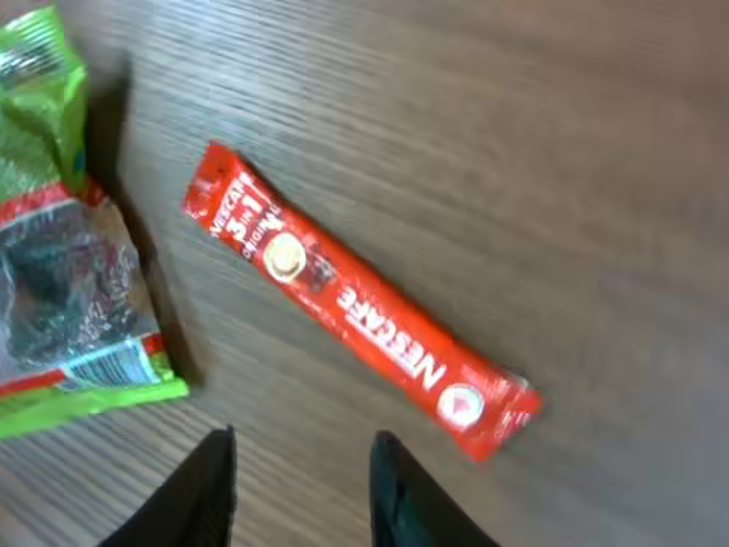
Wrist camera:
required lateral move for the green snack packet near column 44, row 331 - Left.
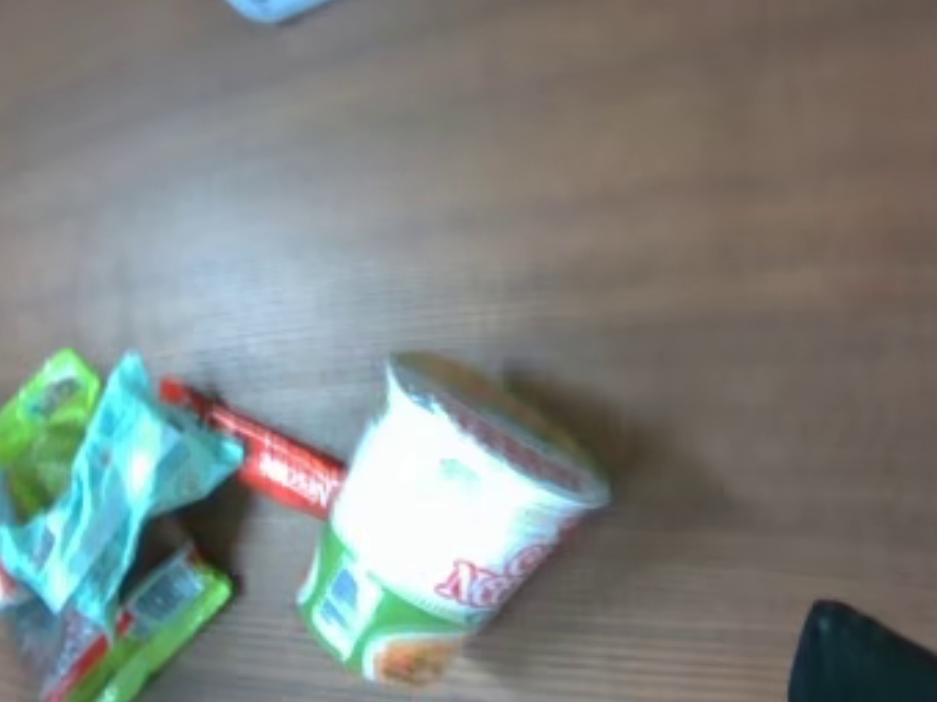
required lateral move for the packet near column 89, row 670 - Left.
